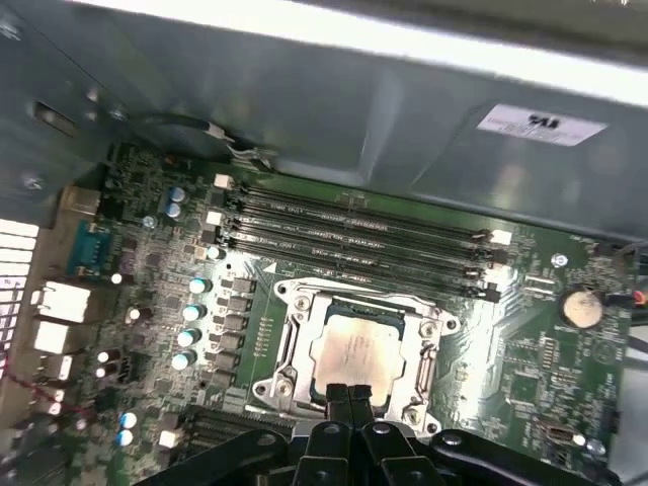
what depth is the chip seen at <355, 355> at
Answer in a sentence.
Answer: In this image, the depth of the chip seen at <355, 355> is roughly 21.1 centimeters.
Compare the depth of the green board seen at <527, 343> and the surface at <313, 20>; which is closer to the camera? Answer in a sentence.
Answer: Between the green board seen at <527, 343> and the surface at <313, 20>, the one closer to the camera is the surface at <313, 20>.
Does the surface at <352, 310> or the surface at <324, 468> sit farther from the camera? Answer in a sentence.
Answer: Between the surface at <352, 310> and the surface at <324, 468>, the greater distance from the camera belongs to the surface at <352, 310>.
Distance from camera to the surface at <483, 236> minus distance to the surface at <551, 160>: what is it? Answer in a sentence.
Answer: From the viewpoint, the surface at <483, 236> is farther than the surface at <551, 160> by approximately 7.6 centimeters.
